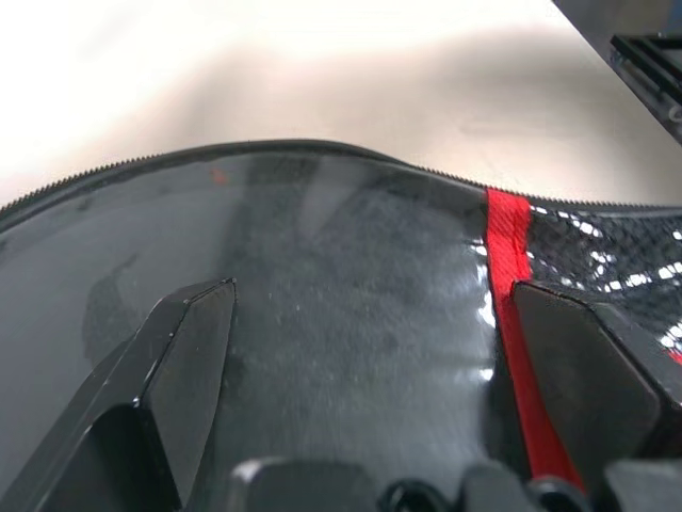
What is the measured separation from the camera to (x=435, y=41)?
0.23 m

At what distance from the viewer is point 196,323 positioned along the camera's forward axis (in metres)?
0.08

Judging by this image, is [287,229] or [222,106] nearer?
[287,229]

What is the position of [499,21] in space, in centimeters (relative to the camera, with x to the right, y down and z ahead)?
(9.6, -14.2, 24.9)

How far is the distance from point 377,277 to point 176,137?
0.11 m

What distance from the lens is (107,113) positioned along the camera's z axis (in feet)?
0.57

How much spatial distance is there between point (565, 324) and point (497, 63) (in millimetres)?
182

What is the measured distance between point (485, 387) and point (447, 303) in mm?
23

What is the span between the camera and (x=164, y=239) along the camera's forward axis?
12.1 cm

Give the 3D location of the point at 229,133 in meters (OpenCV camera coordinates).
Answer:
(-0.045, -0.050, 0.169)

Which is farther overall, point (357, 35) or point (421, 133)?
point (357, 35)

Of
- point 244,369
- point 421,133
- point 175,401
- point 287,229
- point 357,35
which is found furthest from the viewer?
point 357,35

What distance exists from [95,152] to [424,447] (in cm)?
15.4

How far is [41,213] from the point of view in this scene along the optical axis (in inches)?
4.95

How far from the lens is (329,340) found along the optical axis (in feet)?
0.34

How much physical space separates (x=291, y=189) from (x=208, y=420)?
7.2cm

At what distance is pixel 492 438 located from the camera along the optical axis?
0.286 ft

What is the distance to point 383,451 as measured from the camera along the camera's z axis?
86 mm

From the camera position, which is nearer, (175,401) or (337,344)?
(175,401)

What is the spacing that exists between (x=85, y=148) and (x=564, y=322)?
6.69 inches

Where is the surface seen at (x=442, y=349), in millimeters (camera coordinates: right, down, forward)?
(25, 22, 101)

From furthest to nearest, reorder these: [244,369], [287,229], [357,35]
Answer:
[357,35] > [287,229] > [244,369]

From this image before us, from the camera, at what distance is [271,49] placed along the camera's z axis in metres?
0.22
